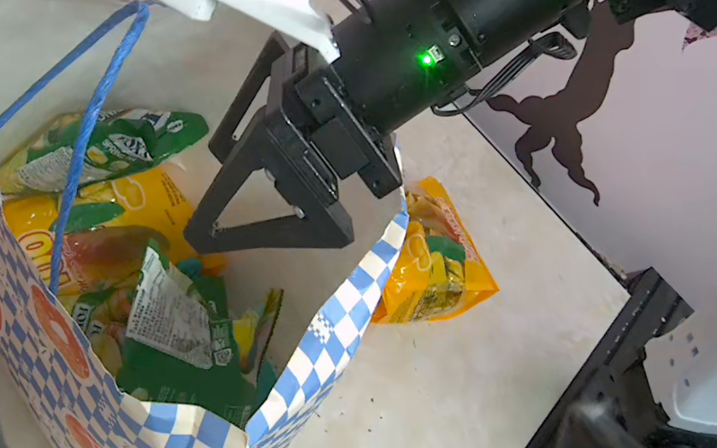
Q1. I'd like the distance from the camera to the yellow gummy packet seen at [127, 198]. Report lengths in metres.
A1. 0.483

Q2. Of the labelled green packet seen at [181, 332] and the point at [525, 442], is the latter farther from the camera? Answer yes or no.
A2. Yes.

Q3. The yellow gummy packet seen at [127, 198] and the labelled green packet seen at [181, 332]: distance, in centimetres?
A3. 15.3

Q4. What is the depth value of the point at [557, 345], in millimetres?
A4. 739

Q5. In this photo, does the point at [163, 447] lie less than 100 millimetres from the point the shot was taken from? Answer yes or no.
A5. No.

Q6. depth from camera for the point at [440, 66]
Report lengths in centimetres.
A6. 25.6

